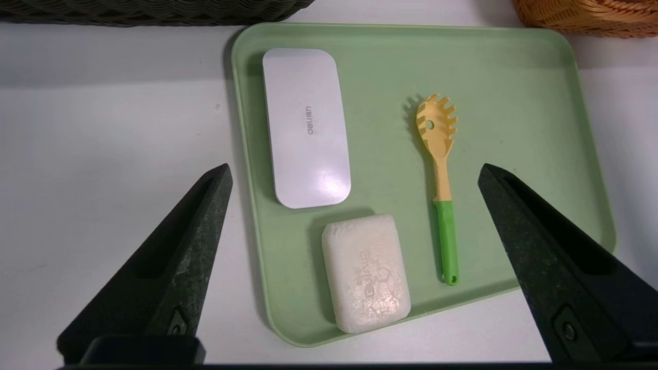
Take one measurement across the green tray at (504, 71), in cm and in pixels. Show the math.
Real size ≈ 27.5 cm
Edges: (405, 26), (445, 308)
Size in pixels = √((445 - 405)² + (308 - 26)²) = 285 px
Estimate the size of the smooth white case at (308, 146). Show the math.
Real size ≈ 12.9 cm
Edges: (299, 48), (314, 206)
Size in pixels = √((314 - 299)² + (206 - 48)²) = 159 px
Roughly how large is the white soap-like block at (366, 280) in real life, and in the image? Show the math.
Real size ≈ 8.6 cm
Edges: (355, 219), (376, 328)
Size in pixels = √((376 - 355)² + (328 - 219)²) = 111 px
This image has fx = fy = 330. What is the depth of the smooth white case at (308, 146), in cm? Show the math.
Depth = focal length · real size / size in pixels = 330 · 12.9 / 159 = 26.8 cm
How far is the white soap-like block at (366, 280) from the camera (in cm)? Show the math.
Depth = focal length · real size / size in pixels = 330 · 8.6 / 111 = 25.6 cm
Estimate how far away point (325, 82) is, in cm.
26.9
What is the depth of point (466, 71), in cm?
34.9
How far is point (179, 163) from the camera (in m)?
0.262
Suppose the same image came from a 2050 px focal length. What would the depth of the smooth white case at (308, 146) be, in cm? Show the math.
Depth = focal length · real size / size in pixels = 2050 · 12.9 / 159 = 166.3 cm
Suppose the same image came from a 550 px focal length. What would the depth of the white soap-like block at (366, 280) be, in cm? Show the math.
Depth = focal length · real size / size in pixels = 550 · 8.6 / 111 = 42.6 cm
